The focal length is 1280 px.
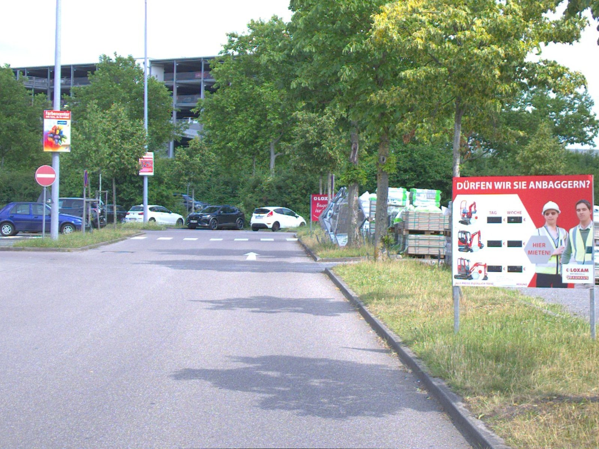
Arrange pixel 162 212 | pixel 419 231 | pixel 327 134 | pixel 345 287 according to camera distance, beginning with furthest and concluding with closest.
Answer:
pixel 162 212, pixel 327 134, pixel 419 231, pixel 345 287

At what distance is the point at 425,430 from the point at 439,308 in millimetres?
7339

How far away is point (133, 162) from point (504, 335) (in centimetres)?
4283

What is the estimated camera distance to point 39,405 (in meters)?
9.42

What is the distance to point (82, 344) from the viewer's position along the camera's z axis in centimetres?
1353

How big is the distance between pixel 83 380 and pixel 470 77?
22.0 feet

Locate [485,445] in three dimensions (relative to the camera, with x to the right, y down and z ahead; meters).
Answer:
(1.14, 1.35, 7.90)

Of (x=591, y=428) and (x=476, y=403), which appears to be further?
(x=476, y=403)

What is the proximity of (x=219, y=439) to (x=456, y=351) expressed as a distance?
3.49m

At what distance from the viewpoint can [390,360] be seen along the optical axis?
12369 millimetres

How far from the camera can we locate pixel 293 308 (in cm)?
1827

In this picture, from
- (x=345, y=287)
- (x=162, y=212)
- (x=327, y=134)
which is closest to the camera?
(x=345, y=287)

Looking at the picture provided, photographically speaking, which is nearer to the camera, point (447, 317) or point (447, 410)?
point (447, 410)

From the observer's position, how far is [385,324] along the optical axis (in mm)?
15158

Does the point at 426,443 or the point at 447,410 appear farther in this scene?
the point at 447,410

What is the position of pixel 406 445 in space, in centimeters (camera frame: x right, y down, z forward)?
(68, 139, 815)

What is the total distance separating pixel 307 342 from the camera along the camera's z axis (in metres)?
13.9

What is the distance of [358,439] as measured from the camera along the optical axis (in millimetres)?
8336

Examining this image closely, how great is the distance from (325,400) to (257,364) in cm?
215

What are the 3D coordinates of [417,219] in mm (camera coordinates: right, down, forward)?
(2968, -117, 32276)

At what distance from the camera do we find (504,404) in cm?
887

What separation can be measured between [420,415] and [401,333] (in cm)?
467

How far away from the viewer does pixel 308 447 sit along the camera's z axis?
805 cm
